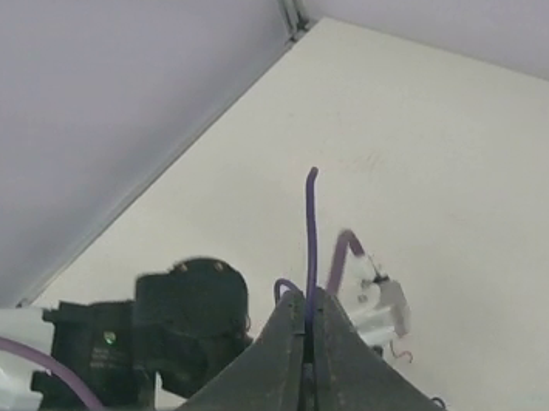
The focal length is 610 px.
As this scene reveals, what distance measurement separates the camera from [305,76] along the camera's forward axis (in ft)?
3.120

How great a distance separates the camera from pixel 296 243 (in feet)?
2.481

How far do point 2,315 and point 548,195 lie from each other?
1.906 feet

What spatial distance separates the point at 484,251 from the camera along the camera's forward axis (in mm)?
667

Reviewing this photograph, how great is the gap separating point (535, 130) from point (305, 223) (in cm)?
31.6

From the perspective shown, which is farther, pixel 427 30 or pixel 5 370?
pixel 427 30

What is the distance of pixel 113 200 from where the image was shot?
3.120 ft

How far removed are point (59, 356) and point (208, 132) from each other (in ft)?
1.940

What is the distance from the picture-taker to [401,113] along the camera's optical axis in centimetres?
83.9

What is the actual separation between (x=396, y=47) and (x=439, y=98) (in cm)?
13.9

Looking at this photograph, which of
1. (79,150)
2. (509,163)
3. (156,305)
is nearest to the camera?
(156,305)

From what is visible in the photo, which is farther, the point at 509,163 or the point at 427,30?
the point at 427,30

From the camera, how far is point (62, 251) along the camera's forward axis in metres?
0.912

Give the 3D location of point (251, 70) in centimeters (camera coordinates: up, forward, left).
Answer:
(23.2, 105.1, 3.8)

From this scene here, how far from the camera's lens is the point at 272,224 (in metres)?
0.786

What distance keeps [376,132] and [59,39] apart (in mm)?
430

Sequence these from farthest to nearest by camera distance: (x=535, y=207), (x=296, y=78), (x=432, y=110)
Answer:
1. (x=296, y=78)
2. (x=432, y=110)
3. (x=535, y=207)

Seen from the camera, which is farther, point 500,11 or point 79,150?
point 79,150

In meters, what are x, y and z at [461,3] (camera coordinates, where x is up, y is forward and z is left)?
(0.272, 0.806, -0.253)

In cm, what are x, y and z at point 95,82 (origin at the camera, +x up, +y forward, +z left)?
(16.8, 85.2, 24.5)

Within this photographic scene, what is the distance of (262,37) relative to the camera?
1.044m

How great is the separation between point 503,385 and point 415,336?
103mm

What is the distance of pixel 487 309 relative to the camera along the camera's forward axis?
0.624 metres
